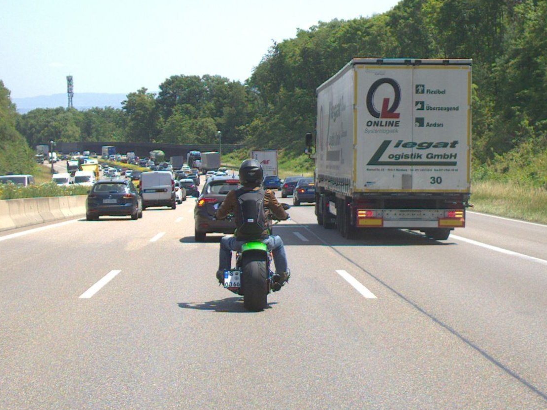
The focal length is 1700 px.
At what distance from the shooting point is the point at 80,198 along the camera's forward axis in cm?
6405

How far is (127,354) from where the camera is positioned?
13984 mm

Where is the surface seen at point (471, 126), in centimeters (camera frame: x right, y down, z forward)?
(418, -165, 3590)

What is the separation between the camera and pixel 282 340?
598 inches

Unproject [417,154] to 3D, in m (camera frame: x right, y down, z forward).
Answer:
(3.04, -1.07, 35.95)

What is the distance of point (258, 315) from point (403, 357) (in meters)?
4.17

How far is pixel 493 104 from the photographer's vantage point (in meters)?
36.0

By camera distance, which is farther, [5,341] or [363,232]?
[363,232]

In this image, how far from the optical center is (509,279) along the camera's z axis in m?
24.0

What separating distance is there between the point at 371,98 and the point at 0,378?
23.9 m

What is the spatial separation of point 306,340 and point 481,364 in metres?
2.22

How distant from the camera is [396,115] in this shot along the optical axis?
3584cm

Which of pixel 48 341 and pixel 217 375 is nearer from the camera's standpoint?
pixel 217 375

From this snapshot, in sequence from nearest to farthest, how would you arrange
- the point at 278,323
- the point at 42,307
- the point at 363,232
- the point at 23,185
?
the point at 278,323 → the point at 42,307 → the point at 363,232 → the point at 23,185

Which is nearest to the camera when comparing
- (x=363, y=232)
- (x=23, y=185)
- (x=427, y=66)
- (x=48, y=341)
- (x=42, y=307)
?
(x=48, y=341)

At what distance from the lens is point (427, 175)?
3595 cm

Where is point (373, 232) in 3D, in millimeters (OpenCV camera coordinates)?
(2295, 612, 38717)

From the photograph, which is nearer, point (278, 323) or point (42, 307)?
point (278, 323)

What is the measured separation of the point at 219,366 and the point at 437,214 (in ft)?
77.6

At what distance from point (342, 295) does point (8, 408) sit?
10.4 metres

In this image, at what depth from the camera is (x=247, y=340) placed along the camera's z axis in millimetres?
15182

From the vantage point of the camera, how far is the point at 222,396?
1134 cm

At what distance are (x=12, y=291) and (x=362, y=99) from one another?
61.4 ft
